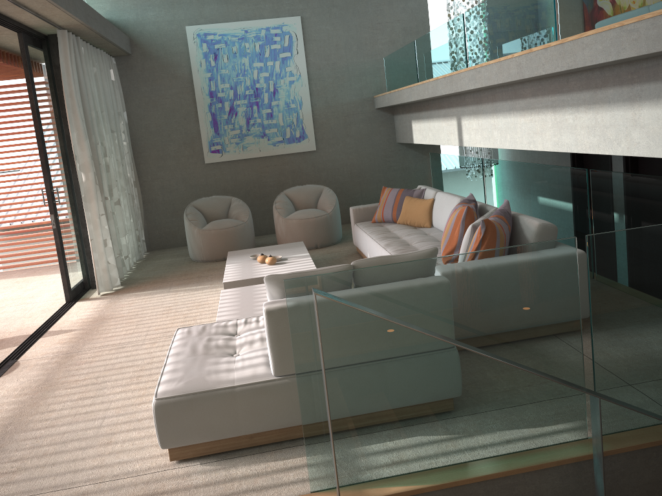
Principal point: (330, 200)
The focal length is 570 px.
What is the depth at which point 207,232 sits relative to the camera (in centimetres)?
744

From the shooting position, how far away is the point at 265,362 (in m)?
3.05

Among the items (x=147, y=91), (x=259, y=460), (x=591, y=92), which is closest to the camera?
(x=259, y=460)

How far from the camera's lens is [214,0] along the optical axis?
8.51m

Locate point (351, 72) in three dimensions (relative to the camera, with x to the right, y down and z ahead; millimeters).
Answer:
(318, -2001, 8914)

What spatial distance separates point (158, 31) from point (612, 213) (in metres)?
6.69

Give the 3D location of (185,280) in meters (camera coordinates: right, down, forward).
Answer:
(-1.69, 0.94, 6.67)

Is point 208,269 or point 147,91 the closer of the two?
point 208,269

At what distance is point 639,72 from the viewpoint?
336cm

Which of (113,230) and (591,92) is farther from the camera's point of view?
(113,230)

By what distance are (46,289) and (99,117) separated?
7.38 ft

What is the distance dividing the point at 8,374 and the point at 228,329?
2037 mm

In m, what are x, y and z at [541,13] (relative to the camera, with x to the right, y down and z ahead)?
(1.54, -1.37, 4.19)

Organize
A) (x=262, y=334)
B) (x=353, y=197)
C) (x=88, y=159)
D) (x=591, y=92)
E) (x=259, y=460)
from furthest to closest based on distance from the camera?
(x=353, y=197) > (x=88, y=159) > (x=591, y=92) > (x=262, y=334) > (x=259, y=460)

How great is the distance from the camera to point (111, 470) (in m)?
2.90

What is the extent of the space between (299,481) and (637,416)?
1.63 m

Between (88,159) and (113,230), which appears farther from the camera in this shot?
(113,230)

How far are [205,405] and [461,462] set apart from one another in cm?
125

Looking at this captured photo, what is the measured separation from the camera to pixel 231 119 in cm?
871

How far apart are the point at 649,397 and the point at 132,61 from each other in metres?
7.84

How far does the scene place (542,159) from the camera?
26.2 feet

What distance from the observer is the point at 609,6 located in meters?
3.43

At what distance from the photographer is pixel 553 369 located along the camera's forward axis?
2637mm
